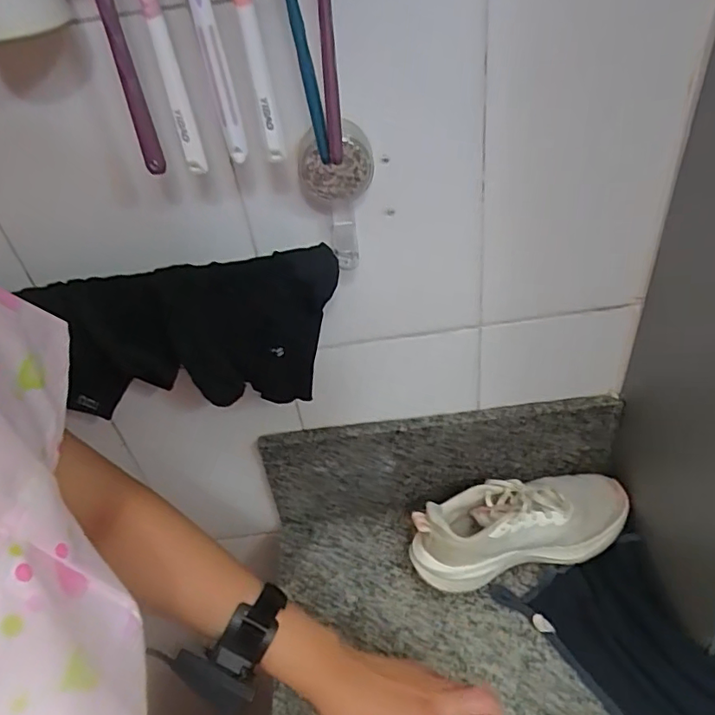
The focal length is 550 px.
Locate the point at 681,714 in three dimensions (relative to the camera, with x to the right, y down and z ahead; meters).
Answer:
(0.293, 0.323, 0.494)

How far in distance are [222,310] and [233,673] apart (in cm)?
28.5

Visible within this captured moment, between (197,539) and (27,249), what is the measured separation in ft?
0.921

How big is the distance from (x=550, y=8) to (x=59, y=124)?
44.8 cm

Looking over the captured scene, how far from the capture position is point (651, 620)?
1.793ft

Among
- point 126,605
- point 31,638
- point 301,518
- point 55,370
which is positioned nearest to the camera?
point 31,638

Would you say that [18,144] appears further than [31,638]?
Yes

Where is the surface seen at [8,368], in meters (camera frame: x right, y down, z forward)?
(-0.203, 0.006, 0.318)

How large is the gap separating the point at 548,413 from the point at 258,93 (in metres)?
0.442

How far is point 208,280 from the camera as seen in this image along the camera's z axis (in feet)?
1.450

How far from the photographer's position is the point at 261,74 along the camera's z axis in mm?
331

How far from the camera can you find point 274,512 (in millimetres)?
694

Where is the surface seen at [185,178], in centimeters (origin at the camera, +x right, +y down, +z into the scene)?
(-13.6, -14.2, 43.3)

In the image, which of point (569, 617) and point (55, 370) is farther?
point (569, 617)

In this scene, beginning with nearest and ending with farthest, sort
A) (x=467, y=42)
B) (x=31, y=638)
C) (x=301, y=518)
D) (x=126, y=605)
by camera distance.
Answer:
(x=31, y=638) → (x=126, y=605) → (x=467, y=42) → (x=301, y=518)

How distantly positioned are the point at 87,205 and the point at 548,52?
525mm

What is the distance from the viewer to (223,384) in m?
0.476

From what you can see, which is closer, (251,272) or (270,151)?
(270,151)

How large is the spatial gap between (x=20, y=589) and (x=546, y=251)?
21.39 inches

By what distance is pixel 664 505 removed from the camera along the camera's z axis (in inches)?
23.33

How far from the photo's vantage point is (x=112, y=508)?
1.324 ft

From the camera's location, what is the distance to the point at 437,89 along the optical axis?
1.562 feet

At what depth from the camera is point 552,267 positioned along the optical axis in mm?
596
